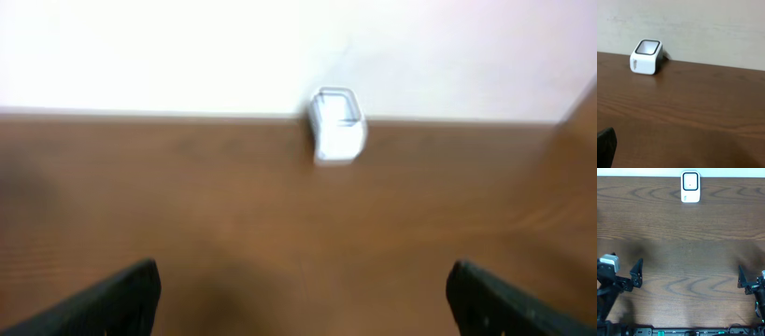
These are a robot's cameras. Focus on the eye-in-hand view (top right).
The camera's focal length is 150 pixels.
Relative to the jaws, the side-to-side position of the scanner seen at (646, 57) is 14 centimetres to the left.
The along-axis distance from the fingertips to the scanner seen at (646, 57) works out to 39 centimetres.
